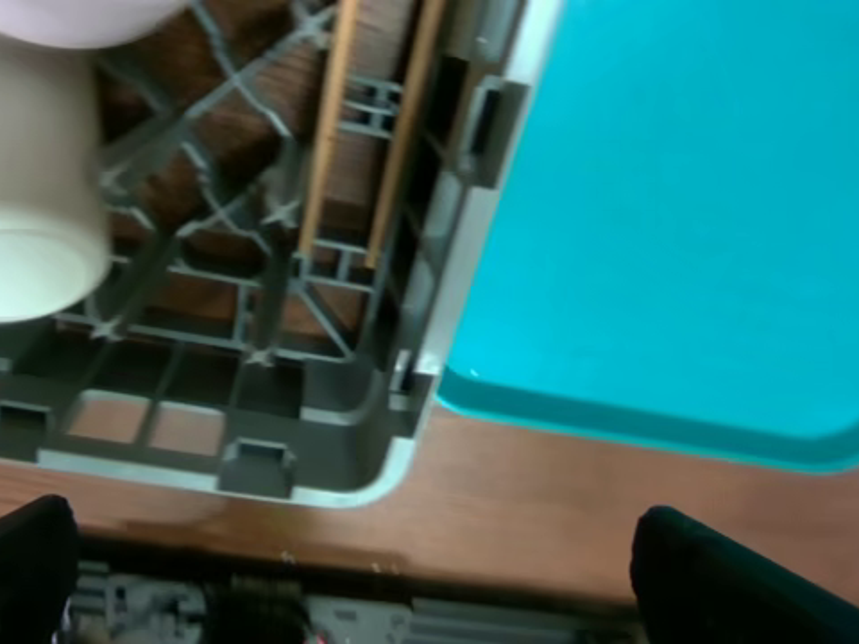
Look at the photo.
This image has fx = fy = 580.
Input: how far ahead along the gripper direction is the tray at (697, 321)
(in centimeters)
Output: It's 20.4 centimeters.
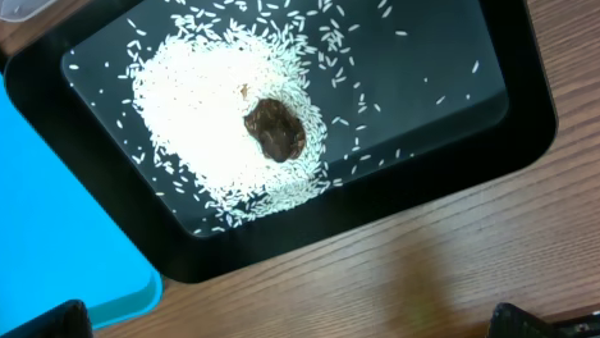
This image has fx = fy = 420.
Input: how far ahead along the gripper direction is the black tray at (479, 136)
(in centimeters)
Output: It's 17.6 centimeters.
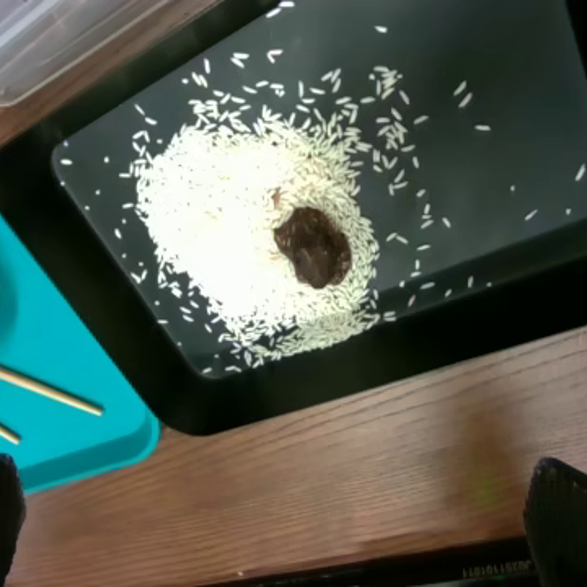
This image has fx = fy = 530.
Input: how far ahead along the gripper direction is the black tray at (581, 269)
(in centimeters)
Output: It's 16.3 centimeters.
